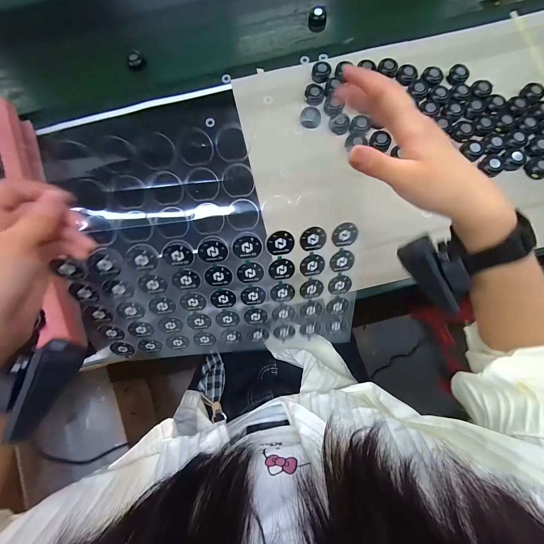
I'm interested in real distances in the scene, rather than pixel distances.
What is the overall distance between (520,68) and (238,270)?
536mm

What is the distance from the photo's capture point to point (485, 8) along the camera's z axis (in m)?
0.443

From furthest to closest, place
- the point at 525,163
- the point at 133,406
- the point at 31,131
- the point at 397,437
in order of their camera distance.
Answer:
the point at 133,406, the point at 31,131, the point at 525,163, the point at 397,437

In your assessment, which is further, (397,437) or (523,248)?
(397,437)

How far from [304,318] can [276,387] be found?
177 millimetres

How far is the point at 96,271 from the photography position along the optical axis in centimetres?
21.4

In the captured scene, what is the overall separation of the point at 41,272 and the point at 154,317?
3.72 inches

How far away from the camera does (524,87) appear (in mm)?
387

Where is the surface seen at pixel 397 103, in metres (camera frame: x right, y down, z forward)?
(0.089, -0.119, 0.184)

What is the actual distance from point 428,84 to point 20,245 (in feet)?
1.763

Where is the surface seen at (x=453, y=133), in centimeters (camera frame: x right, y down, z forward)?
(26.4, -20.1, 37.8)

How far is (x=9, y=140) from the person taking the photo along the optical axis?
0.347 m

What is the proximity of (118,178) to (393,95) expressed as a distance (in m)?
0.215

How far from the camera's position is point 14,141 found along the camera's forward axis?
0.353 m

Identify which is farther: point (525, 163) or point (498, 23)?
point (498, 23)

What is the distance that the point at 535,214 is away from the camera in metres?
0.384

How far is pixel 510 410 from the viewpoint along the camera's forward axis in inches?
8.58

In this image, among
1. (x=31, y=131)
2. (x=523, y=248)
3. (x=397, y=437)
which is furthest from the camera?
(x=31, y=131)

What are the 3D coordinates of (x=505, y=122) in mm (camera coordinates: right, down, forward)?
(336, -216, 375)

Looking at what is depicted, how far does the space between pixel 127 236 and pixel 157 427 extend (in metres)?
0.248

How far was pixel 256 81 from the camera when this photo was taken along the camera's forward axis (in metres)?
0.415

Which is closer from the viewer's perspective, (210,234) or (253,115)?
(210,234)

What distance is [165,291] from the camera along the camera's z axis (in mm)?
240
